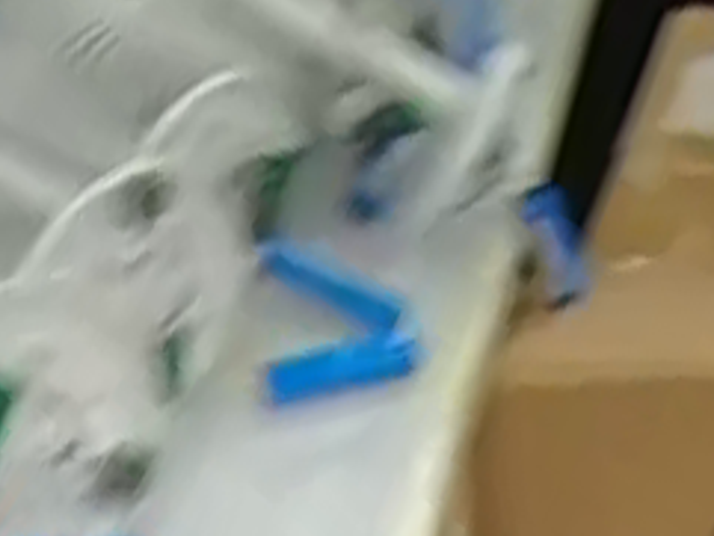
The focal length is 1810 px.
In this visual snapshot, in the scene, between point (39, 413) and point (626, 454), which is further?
point (626, 454)

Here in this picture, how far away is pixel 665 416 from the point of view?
83.5cm

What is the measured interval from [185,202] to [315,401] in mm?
99

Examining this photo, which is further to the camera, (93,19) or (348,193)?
(348,193)

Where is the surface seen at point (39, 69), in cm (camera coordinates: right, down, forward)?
(-13.9, -8.7, 79.5)

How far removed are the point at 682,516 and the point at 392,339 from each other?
0.19 metres

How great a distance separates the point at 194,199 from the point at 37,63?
0.13 metres

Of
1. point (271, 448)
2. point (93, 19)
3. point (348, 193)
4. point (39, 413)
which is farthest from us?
point (348, 193)

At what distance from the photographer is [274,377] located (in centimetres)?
73.6

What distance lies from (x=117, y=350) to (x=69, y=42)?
0.627 feet

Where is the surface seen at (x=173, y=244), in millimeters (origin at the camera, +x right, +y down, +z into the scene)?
(-71, -9, 700)

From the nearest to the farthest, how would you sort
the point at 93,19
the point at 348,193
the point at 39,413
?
the point at 39,413, the point at 93,19, the point at 348,193

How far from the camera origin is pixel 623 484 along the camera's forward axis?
0.85m

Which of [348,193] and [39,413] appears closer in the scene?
[39,413]

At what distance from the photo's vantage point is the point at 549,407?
830mm

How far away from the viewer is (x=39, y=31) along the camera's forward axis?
79.3cm

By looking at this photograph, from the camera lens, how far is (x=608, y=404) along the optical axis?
0.83 meters

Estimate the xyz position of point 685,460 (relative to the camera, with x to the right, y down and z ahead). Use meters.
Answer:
(0.153, 0.090, 0.847)

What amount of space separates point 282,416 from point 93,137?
15.2 centimetres

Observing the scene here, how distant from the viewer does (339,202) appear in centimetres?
90.4

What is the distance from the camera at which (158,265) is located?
0.69 m

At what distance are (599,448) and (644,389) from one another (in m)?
0.04

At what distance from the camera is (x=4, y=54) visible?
0.82 m
